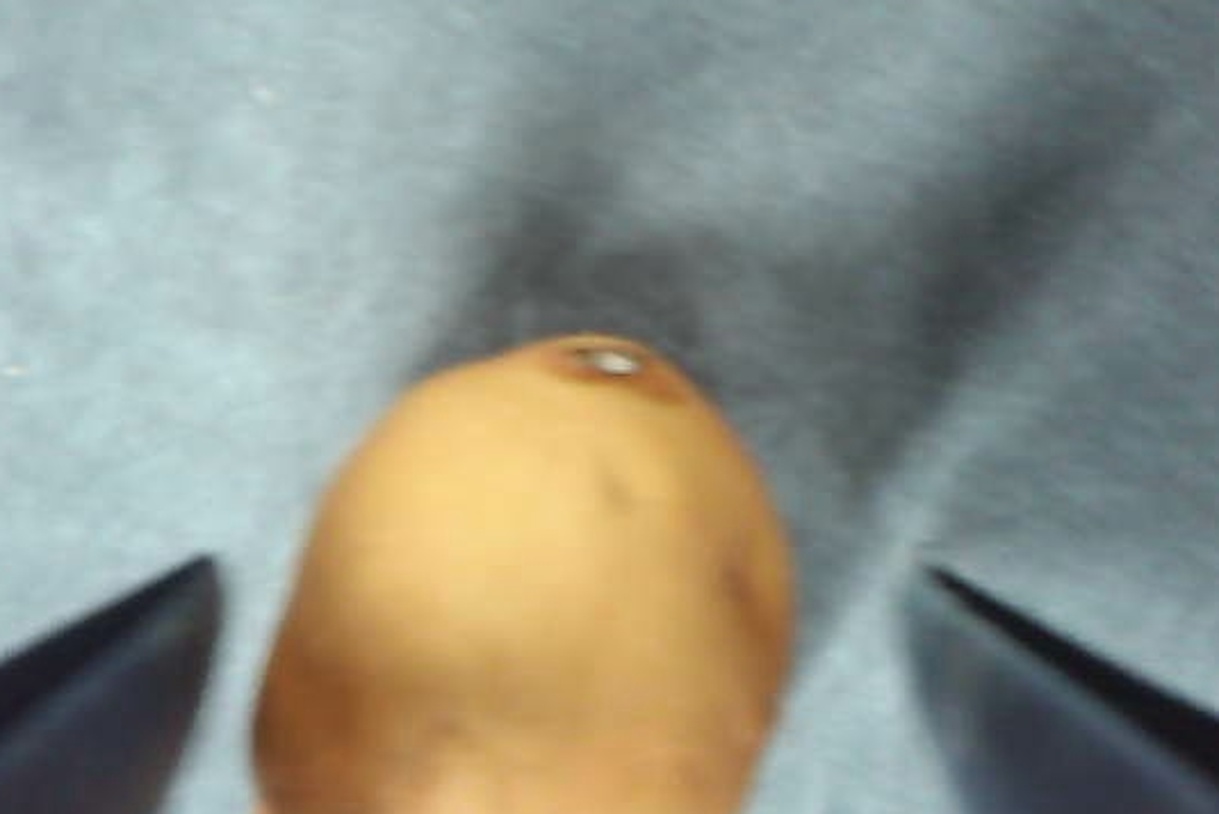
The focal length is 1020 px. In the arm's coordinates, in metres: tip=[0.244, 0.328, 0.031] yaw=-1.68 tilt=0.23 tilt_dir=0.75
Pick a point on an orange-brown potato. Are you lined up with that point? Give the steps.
Orange-brown potato: at (529, 657)
Spot straight below the gripper: (575, 578)
Offset right in the image ≈ 0.002 m
Offset up in the image ≈ 0.008 m, after correcting for the viewing angle (in raw pixels, the point is below the landing spot)
Image right, in the arm's axes = (cos(yaw), sin(yaw)) = (cos(-1.68), sin(-1.68)) = (-0.109, -0.994)
Image up, in the arm's axes = (-sin(yaw), cos(yaw)) = (0.994, -0.109)
Move = offset right · image right + offset up · image up = 0.002 · (-0.109, -0.994) + 0.008 · (0.994, -0.109) = (0.008, -0.003) m
New position = tip + move = (0.244, 0.328) + (0.008, -0.003) = (0.252, 0.325) m
Length of the move = √(0.008² + (-0.003)²) = 0.009 m
Lined up (within 0.02 m)? 0.009 < 0.02, so yes
